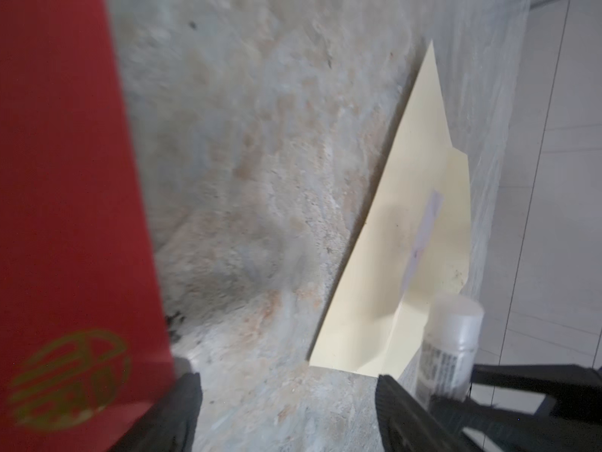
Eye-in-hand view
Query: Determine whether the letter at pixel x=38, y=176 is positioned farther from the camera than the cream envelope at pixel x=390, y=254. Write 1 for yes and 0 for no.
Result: 0
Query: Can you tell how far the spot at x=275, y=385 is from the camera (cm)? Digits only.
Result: 12.4
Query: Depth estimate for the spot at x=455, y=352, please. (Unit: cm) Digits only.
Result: 12.8
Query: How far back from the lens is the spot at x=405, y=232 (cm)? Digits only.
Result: 21.1
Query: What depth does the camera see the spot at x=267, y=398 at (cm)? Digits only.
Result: 12.1
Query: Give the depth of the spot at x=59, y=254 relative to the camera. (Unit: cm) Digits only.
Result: 6.0
